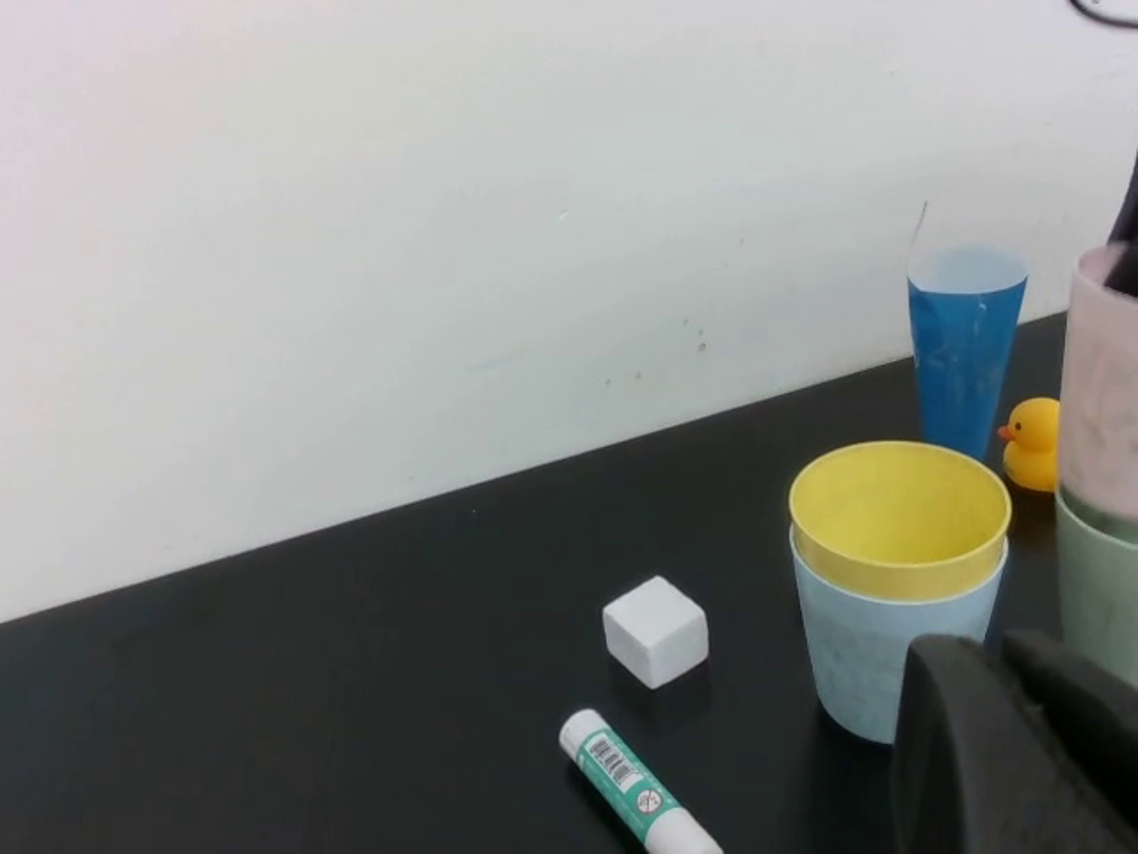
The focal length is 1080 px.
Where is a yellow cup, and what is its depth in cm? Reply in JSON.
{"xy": [898, 520], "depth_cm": 43.7}
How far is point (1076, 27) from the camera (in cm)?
64.4
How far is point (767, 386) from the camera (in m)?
0.699
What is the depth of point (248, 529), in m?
0.621
